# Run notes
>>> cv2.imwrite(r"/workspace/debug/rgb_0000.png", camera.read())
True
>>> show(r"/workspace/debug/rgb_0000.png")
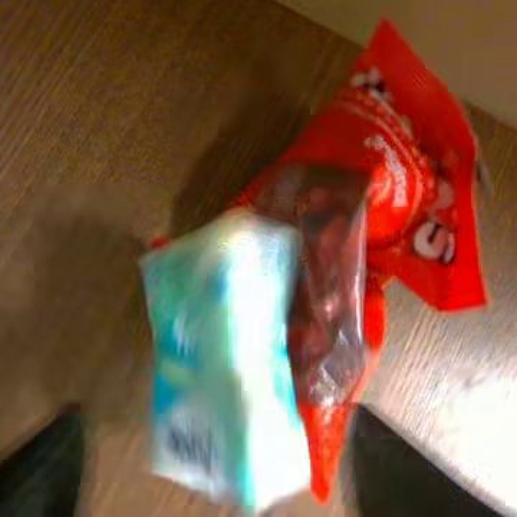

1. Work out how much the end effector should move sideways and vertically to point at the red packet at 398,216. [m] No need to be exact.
0.07 meters to the right / 0.02 meters up
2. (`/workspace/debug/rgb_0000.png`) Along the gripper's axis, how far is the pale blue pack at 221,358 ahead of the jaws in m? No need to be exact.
0.04 meters
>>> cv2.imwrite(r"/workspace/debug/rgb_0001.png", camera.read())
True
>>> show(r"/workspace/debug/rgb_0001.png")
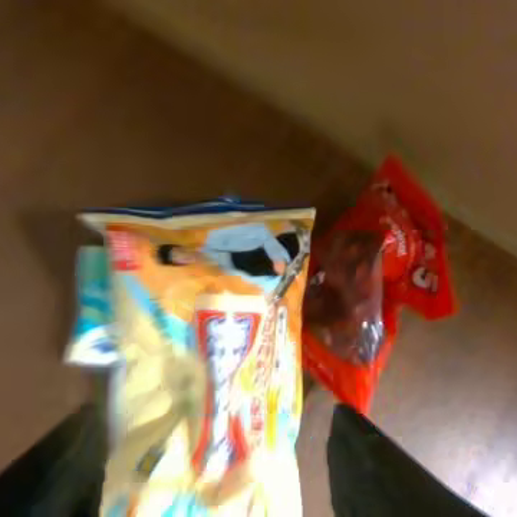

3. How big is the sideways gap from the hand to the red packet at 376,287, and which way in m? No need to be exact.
0.10 meters to the right
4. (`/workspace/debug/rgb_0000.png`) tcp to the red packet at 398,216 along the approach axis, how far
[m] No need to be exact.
0.09 meters
